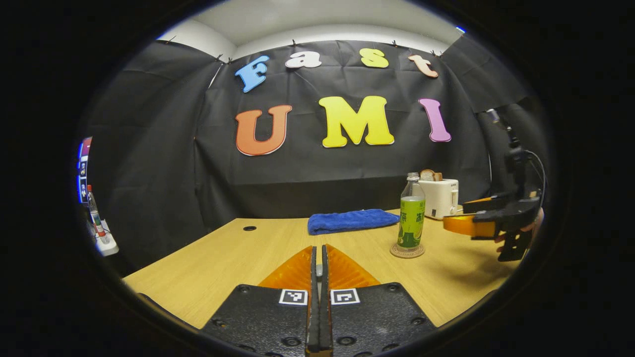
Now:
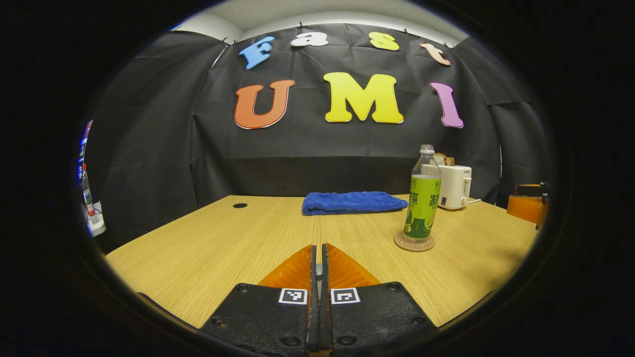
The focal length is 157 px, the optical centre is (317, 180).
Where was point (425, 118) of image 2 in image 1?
[415, 137]
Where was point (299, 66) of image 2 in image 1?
[295, 89]
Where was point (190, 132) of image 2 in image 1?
[193, 156]
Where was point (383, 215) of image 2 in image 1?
[380, 230]
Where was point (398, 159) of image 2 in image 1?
[390, 178]
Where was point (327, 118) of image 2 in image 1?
[324, 143]
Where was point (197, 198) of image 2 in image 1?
[204, 221]
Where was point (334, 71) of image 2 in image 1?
[328, 95]
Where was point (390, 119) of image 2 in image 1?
[382, 141]
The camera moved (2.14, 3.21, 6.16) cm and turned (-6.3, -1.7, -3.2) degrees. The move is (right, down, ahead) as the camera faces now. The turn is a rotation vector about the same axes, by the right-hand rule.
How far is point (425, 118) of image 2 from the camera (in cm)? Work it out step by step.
Same point in image 1: (415, 137)
Lens distortion: too large to triangulate
Estimated depth ≈ 52.1 cm
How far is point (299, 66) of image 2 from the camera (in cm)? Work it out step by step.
Same point in image 1: (295, 89)
Lens distortion: too large to triangulate
Estimated depth ≈ 58.4 cm
